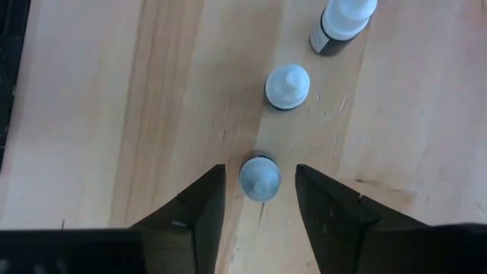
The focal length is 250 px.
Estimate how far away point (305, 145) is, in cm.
13.2
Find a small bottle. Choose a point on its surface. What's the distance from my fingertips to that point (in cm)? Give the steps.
Where the fingertips would meet: pixel (267, 179), depth ~ 10.9 cm
Small bottle: pixel (288, 80), depth ~ 9.1 cm
Forward = object depth - fingertip depth = 9.1 - 10.9 = -1.8 cm
Right of the fingertips ~ 0.6 cm
Down from the fingertips ~ -3.9 cm
Straight-line distance = sqrt(forward**2 + right**2 + down**2) = sqrt((-1.8)**2 + 0.6**2 + (-3.9)**2) = 4.3 cm
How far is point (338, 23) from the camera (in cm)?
9.7
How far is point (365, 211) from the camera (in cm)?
6.7
